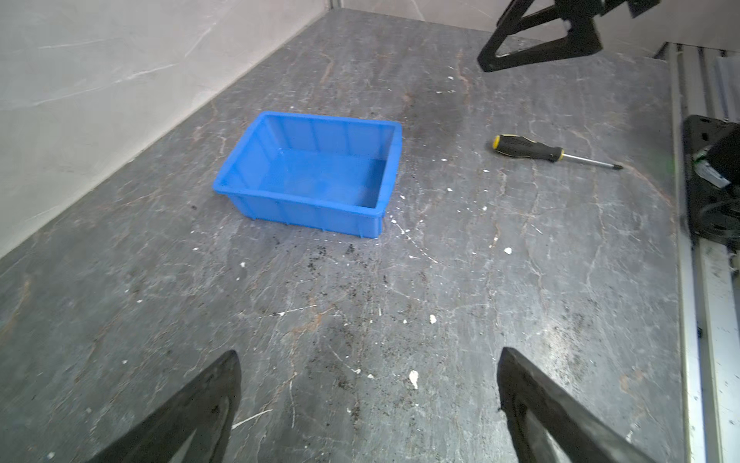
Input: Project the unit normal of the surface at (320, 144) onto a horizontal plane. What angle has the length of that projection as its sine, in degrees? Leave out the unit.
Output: 89
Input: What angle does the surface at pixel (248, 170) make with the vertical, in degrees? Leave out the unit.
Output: 2
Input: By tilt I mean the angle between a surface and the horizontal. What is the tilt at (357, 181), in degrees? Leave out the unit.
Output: 2
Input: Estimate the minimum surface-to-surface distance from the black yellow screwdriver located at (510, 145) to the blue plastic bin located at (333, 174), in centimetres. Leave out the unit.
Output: 13.8
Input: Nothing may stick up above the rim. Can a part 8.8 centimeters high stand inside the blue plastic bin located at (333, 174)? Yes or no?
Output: no
